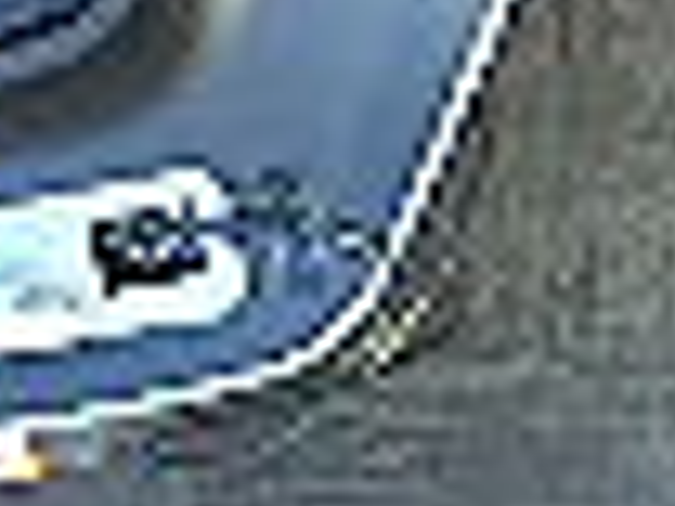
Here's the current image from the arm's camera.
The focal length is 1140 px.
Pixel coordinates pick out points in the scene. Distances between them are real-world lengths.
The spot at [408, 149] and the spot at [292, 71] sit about 0.046m from each other.
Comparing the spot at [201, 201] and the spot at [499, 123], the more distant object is the spot at [499, 123].
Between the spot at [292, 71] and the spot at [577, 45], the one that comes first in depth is the spot at [292, 71].
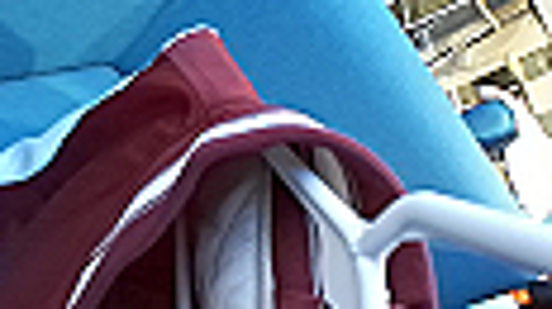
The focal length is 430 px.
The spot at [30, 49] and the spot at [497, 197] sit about 0.779m from each other.
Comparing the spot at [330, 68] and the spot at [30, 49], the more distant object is the spot at [330, 68].
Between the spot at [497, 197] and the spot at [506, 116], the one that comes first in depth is the spot at [497, 197].
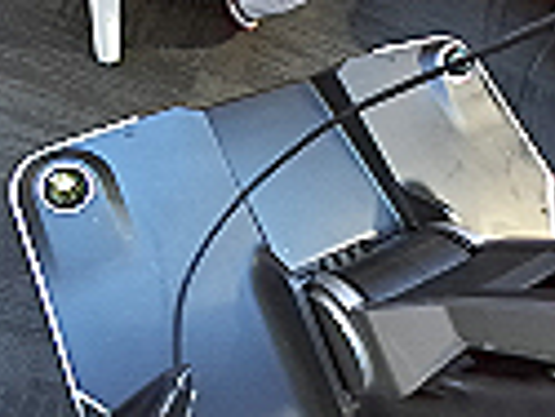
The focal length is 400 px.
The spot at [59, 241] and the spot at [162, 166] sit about 0.126m from each other.
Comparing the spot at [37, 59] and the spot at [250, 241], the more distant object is the spot at [37, 59].
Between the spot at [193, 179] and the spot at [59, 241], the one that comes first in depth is the spot at [59, 241].
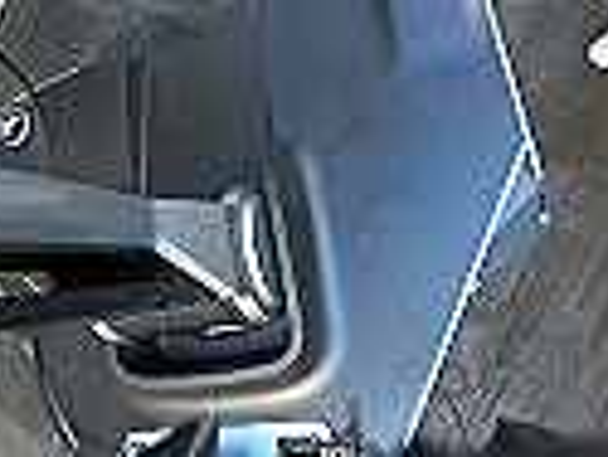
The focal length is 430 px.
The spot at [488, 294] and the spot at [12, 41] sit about 1.122m from each other.
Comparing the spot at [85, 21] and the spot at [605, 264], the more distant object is the spot at [85, 21].
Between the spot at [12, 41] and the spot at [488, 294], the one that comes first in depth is the spot at [488, 294].
